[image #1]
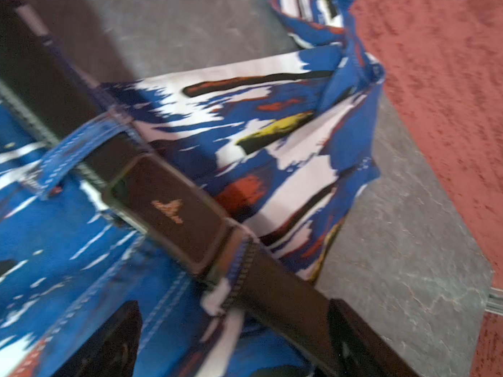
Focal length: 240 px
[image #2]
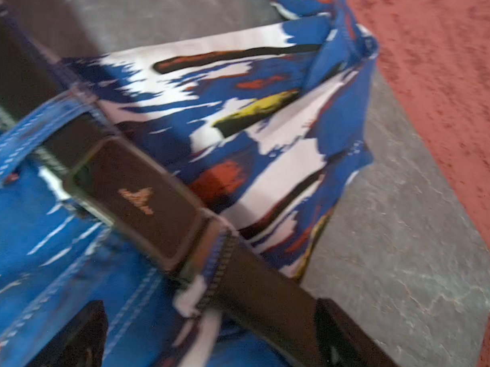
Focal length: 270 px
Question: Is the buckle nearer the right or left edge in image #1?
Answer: left

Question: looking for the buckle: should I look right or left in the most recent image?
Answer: left

